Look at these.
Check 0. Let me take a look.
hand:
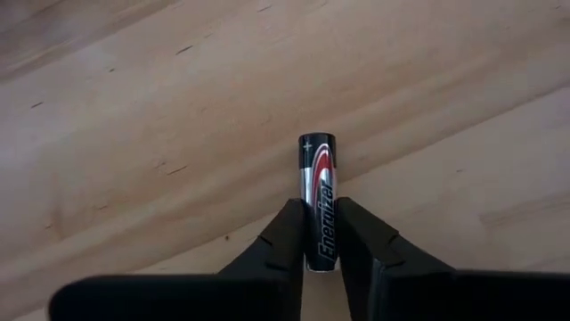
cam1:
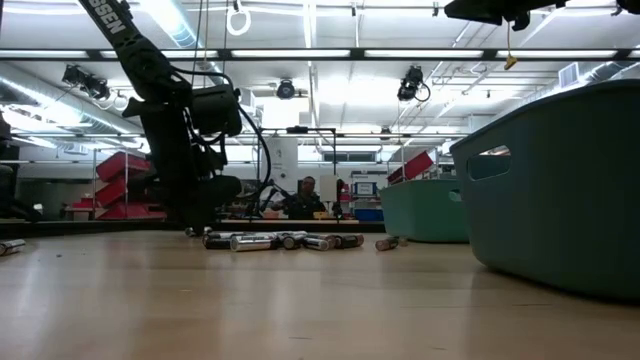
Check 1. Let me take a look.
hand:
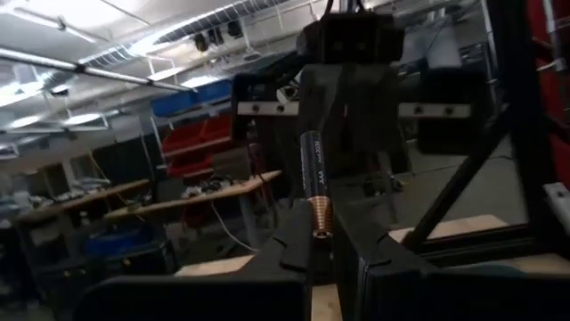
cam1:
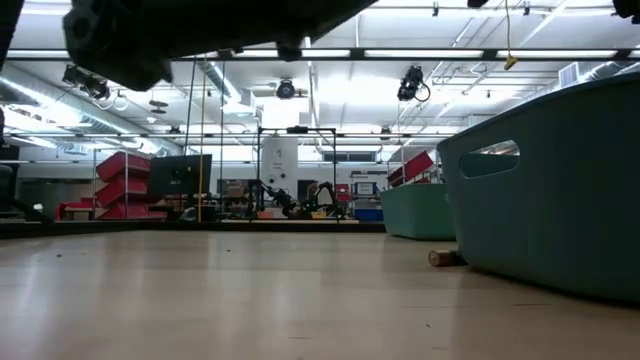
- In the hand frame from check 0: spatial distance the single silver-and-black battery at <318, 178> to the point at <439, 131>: 52 millimetres.
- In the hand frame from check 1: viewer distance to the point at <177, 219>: 3514 millimetres.
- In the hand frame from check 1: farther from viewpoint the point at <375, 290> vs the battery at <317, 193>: The battery at <317, 193>.
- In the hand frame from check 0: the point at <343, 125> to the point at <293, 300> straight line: 73 millimetres.
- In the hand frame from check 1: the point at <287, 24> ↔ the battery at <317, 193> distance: 4299 millimetres.
